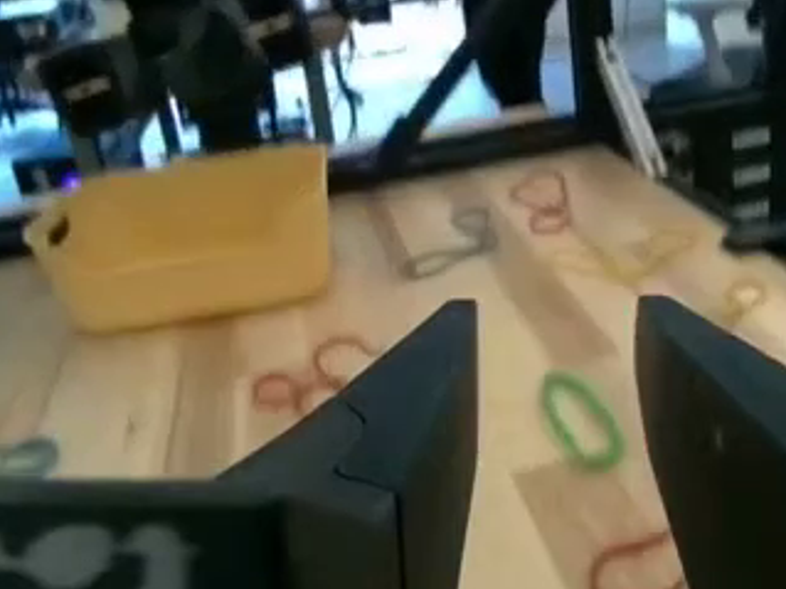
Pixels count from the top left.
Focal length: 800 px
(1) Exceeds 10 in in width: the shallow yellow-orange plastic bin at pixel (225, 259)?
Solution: no
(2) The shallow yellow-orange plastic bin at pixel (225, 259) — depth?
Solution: The shallow yellow-orange plastic bin at pixel (225, 259) sits 54.4 cm from the camera.
